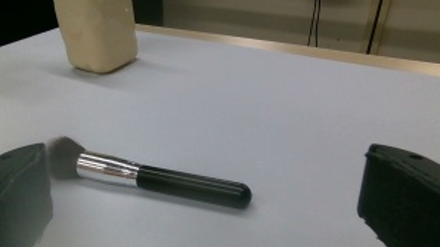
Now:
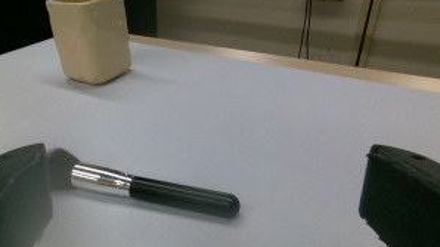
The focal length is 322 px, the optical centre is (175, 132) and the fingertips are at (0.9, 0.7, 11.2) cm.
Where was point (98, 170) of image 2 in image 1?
[104, 159]
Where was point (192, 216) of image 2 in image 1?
[202, 206]
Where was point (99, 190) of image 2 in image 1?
[106, 179]
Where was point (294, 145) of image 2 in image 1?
[305, 134]
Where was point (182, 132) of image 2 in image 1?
[190, 120]
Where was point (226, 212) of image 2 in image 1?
[237, 202]
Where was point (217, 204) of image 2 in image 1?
[228, 194]
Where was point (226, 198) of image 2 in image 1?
[237, 188]
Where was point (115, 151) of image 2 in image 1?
[122, 140]
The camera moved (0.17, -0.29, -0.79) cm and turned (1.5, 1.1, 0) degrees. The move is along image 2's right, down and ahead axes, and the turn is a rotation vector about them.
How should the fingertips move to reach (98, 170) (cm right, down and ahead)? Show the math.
Match in image 1: (104, 159)
Lens distortion: small
Without the rotation = (104, 159) rotated by (-1.5, -1.1, 0) degrees = (97, 168)
Shift in y = 168 - 170 = -2 px, too small to triangulate
Estimated depth ≈ 25.0 cm
Right of the camera = (x - centre x) · depth / focal length = (98 - 175) · 25.0 / 322 = -6.0 cm
Down from the camera = (y - centre y) · depth / focal length = (170 - 132) · 25.0 / 322 = 3.0 cm
From the fingertips = (right, down, depth) - fingertips = (-6.0, 3.0, 25.0) - (0.9, 0.7, 11.2) = (-6.9, 2.3, 13.8) cm
Between the fingers? no
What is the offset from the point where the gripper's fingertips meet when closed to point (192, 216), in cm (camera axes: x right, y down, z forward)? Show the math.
Match in image 1: (202, 206)
Lens distortion: small
Without the rotation = (202, 206) rotated by (-1.5, -1.1, 0) degrees = (196, 215)
Shift in x = 196 - 192 = 4 px, too small to triangulate
Estimated depth ≈ 22.8 cm
Right of the camera = (x - centre x) · depth / focal length = (192 - 175) · 22.8 / 322 = 1.2 cm
Down from the camera = (y - centre y) · depth / focal length = (216 - 132) · 22.8 / 322 = 5.9 cm
From the fingertips = (right, down, depth) - fingertips = (1.2, 5.9, 22.8) - (0.9, 0.7, 11.2) = (0.3, 5.2, 11.6) cm
Between the fingers? no
